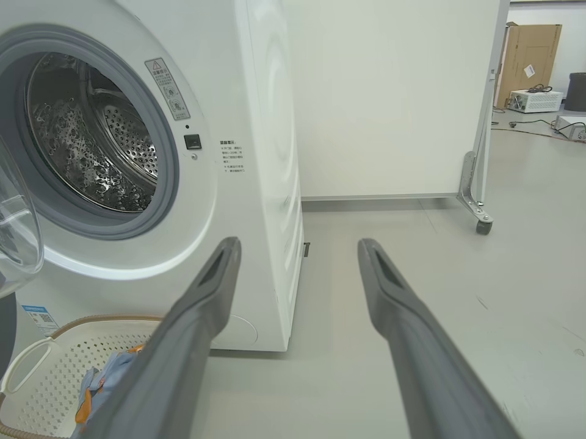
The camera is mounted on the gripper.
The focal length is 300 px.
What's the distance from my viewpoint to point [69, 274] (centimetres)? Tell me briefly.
Somewhere near 53.8 centimetres.
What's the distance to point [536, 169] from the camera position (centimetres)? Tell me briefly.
I'd estimate 137.6 centimetres.
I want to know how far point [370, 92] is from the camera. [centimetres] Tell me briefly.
About 91.5 centimetres from the camera.
